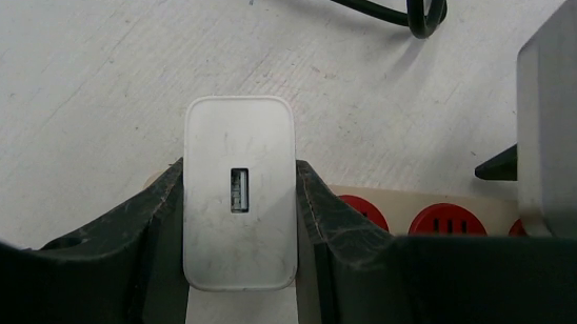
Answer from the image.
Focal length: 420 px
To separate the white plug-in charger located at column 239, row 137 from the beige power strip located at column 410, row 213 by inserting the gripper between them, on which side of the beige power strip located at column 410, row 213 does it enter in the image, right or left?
Left
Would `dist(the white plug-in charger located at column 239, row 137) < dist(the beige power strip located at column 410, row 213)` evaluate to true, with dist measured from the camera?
Yes
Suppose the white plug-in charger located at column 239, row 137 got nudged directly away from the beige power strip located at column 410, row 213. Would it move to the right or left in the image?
Left
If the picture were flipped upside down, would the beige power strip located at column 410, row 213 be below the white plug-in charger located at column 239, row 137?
No
